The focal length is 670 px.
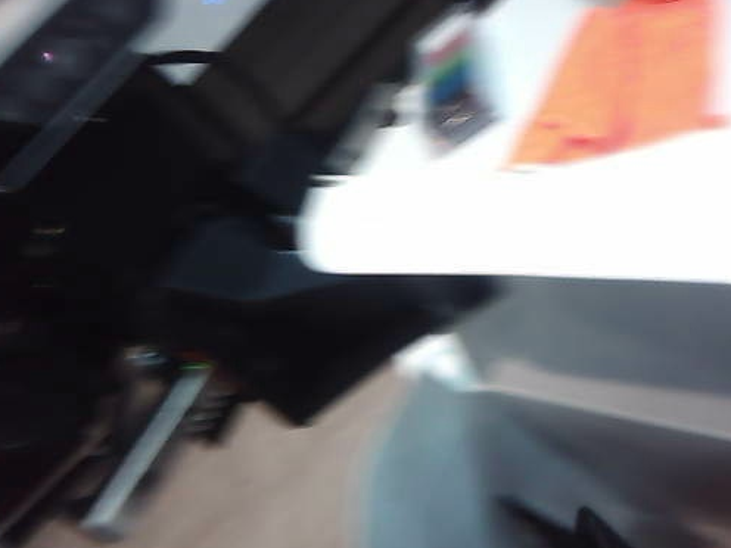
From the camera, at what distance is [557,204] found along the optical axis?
9.4cm

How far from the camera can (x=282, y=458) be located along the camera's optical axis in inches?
76.12

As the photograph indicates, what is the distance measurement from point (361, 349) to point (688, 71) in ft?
1.42

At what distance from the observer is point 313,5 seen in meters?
2.58

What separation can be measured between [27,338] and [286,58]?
2566mm

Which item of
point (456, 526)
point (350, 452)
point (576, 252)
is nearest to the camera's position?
point (576, 252)

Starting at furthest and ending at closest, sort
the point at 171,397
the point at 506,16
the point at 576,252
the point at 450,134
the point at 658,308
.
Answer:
the point at 506,16 > the point at 450,134 > the point at 171,397 > the point at 658,308 > the point at 576,252

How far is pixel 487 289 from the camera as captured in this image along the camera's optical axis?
135 millimetres

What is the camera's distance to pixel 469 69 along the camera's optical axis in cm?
68.1

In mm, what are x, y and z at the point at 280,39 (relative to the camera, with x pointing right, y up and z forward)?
(-336, 931, 2632)

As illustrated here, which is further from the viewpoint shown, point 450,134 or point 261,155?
point 450,134

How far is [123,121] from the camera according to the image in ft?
0.63

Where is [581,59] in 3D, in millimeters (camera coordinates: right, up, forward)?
(184, 183, 578)

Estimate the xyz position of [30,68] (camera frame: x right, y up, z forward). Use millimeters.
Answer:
(-78, 48, 153)

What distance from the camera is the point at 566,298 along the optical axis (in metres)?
0.13

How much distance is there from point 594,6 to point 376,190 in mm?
621

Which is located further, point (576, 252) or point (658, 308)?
point (658, 308)

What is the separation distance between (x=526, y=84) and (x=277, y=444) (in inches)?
61.59

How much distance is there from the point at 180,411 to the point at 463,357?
8.1 centimetres

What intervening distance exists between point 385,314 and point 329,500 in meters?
1.63

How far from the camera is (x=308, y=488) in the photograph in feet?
5.81

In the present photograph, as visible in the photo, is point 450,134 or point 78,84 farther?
point 450,134

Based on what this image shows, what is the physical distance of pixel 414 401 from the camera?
0.520ft
